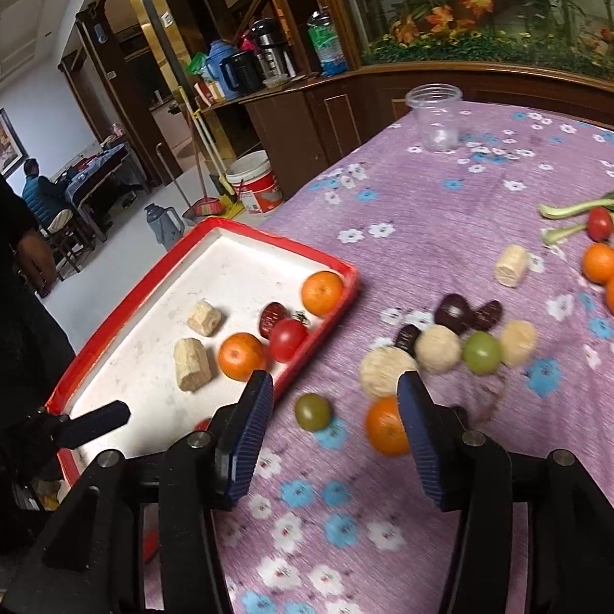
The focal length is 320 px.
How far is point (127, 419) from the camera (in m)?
0.163
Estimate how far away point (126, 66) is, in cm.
223.3
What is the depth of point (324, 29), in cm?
99.9
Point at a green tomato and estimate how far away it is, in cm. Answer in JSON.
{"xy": [313, 411], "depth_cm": 19.2}
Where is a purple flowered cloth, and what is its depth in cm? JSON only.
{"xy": [455, 208], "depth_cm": 30.5}
